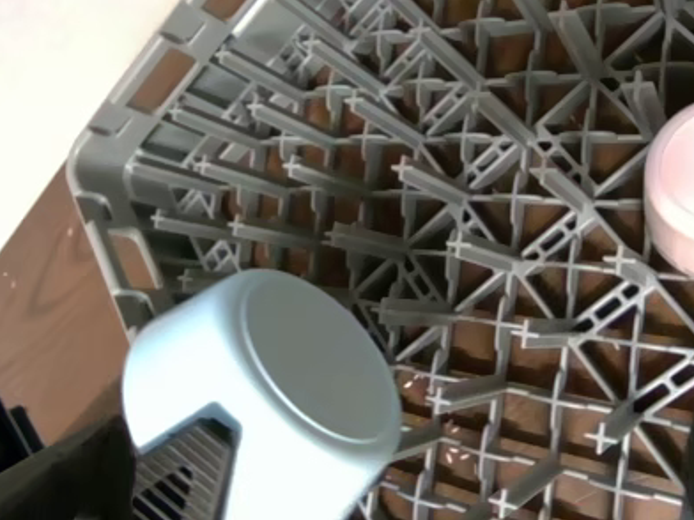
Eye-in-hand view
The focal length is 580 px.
the camera and point x=381, y=310 more than 0.6 m apart? Reply YES or NO. NO
is point x=41, y=18 behind point x=496, y=239 depth-wise
Reply YES or NO. YES
What's the distance to point x=640, y=206 from the camera position? 0.286 m
I'd like the distance from the camera to point x=597, y=92. 0.309 m
Taking depth into account, what's the distance between point x=496, y=239 and point x=257, y=331? 0.181 m
is point x=291, y=344 further away than 0.1 m from cam
Reply YES or NO. YES
So how far away from us is point x=257, y=331 in this picture? 0.210 m
